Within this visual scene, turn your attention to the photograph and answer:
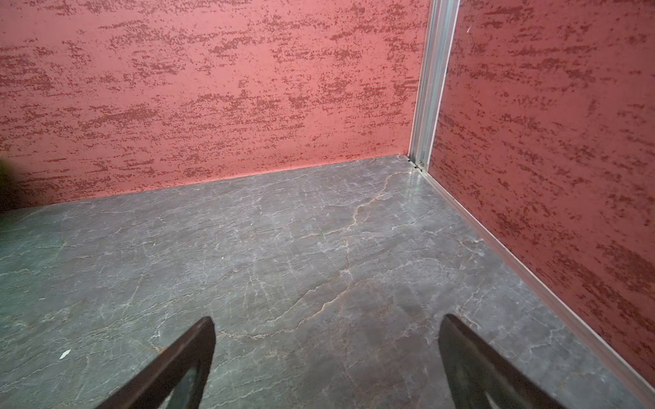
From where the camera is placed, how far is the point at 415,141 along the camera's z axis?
481mm

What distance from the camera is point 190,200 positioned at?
1.291ft

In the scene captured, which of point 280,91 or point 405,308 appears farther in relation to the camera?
point 280,91

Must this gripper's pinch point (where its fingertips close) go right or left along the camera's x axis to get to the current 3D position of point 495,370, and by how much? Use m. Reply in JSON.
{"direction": "right", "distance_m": 0.050}

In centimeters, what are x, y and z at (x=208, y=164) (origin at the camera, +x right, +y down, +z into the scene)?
(-22.5, -6.3, 45.5)

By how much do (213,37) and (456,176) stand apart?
45.6 cm

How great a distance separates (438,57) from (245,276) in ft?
1.454

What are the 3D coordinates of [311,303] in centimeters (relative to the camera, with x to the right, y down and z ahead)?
(-1.2, 9.9, 23.3)

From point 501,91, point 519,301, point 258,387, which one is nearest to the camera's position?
point 258,387

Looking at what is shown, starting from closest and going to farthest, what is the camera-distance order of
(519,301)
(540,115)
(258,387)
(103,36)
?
1. (258,387)
2. (519,301)
3. (540,115)
4. (103,36)

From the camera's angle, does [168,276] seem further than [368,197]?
No

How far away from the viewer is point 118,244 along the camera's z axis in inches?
12.63

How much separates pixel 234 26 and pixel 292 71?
101 mm

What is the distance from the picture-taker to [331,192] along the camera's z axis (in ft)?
1.264

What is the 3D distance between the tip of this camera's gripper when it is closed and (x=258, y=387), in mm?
132

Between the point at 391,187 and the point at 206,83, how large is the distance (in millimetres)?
346

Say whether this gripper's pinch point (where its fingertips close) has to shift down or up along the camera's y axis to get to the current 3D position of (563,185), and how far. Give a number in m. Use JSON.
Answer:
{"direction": "up", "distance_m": 0.064}

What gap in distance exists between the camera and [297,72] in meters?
0.393

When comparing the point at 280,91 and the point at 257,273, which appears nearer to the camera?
the point at 257,273

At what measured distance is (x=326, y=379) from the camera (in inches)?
7.14

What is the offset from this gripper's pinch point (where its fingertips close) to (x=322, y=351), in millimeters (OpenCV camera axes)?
(0, 72, 103)

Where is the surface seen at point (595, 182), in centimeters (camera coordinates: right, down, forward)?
(26.2, -1.4, 22.1)

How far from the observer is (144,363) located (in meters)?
0.199

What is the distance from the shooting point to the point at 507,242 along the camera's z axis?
1.080 feet

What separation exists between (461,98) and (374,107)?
0.477 feet

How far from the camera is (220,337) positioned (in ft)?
0.697

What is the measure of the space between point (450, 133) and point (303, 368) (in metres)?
0.416
